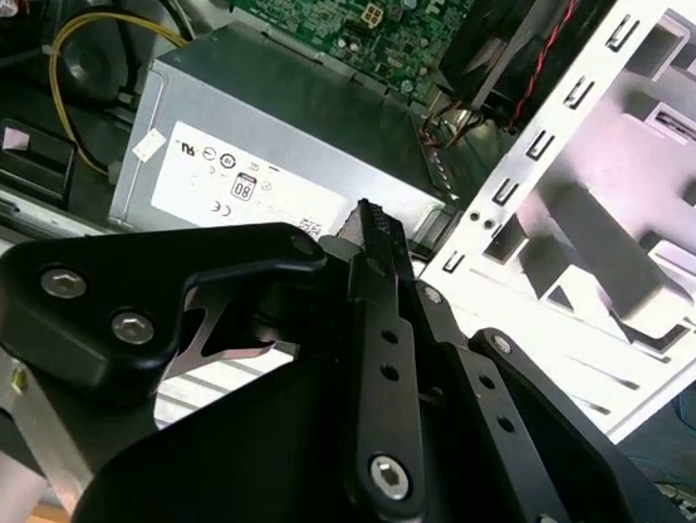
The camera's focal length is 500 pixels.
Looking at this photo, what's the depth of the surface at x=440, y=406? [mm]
96
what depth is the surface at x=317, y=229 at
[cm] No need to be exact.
23
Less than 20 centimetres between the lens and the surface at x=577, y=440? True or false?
true
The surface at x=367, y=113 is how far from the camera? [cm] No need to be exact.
28
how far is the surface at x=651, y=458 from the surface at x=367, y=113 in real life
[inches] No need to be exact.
78
